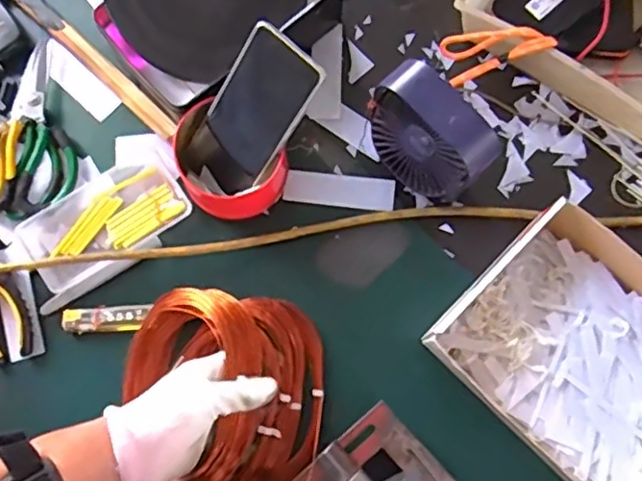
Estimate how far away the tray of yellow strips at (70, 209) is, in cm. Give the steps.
Opposite edges: (32, 258), (172, 176)
Real span ≈ 16.0 cm
Span in the image = √((172 - 32)² + (258 - 176)²) = 162 px
Focal length ≈ 610 px
Distance = focal length · real span / span in the image = 610 · 16.0 / 162 = 60.2 cm
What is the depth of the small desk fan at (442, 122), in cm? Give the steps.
Opposite edges: (377, 85), (474, 181)
Real span ≈ 12.7 cm
Span in the image = √((474 - 377)² + (181 - 85)²) = 136 px
Distance = focal length · real span / span in the image = 610 · 12.7 / 136 = 57.0 cm
